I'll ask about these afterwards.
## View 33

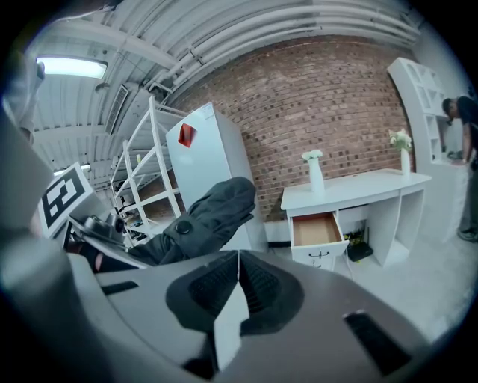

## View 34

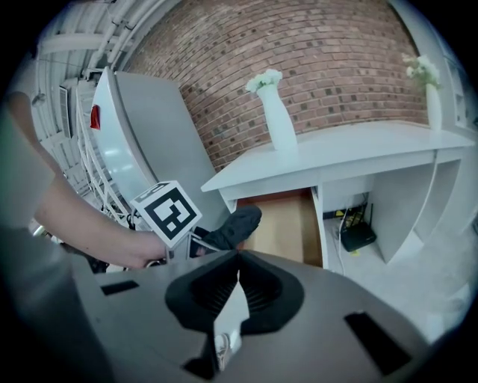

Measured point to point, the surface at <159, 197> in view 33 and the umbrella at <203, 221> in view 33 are 1.114 m apart.
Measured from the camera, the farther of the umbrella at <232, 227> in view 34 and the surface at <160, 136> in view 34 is the surface at <160, 136> in view 34.
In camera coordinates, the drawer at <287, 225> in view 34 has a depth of 0.393 m.
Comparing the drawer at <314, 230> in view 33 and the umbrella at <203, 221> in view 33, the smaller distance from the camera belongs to the umbrella.
